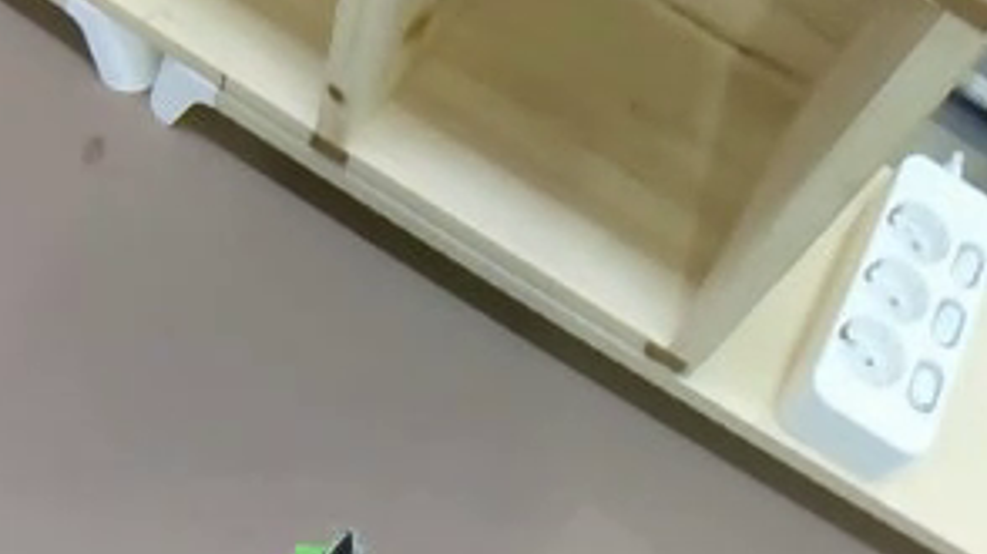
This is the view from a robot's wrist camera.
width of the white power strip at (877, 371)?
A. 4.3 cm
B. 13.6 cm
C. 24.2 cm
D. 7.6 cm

D

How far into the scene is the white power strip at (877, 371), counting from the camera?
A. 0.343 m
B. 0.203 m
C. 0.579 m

C

